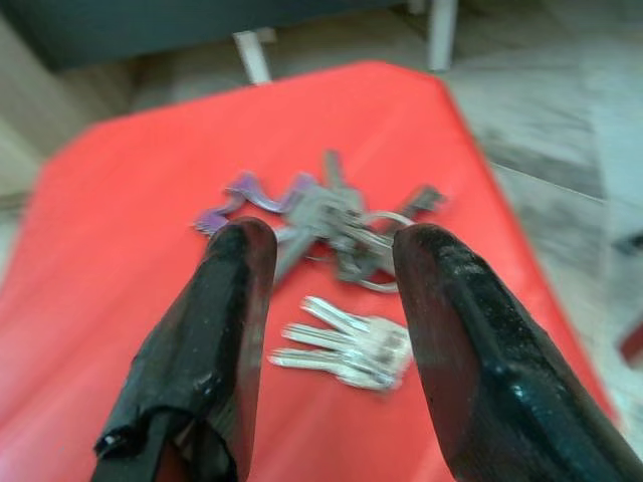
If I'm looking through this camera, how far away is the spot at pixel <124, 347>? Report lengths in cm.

I'd estimate 17.5 centimetres.

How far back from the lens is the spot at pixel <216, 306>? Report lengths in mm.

It's 61 millimetres away.

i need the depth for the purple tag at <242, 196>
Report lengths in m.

Somewhere near 0.207 metres.

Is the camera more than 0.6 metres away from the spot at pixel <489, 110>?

yes

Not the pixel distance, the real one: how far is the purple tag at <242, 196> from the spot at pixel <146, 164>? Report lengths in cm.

They're about 7.7 centimetres apart.

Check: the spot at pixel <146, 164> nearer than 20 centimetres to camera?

no

